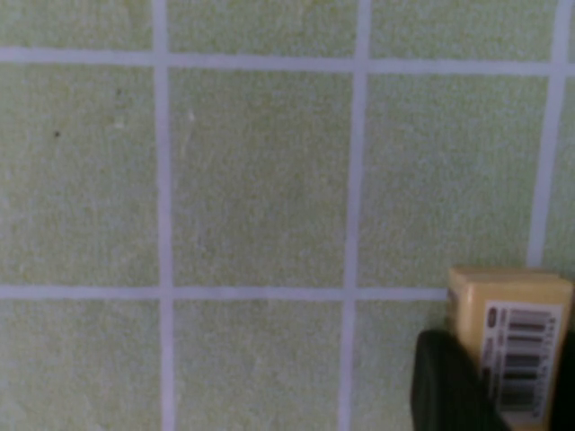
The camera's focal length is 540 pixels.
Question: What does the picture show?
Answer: It shows a tan block-like object with a barcode-like label, near dark gripper fingers over a green surface with pale grid lines.

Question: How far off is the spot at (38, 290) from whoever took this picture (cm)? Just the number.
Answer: 11.5

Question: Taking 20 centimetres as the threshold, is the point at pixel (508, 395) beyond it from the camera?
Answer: no

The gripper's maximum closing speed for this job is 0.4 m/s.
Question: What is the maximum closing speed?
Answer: 0.4 m/s

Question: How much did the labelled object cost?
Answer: Can't tell from the photo.

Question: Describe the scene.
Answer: A greenish surface with a grid of pale lines fills most of the view. At the lower right there is a tan, block-like object with a white label printed with dark bars. Dark shapes, likely the gripper's fingers, are beside it at the bottom edge.

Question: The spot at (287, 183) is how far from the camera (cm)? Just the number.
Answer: 11.3

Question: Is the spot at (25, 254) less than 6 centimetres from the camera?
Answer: no

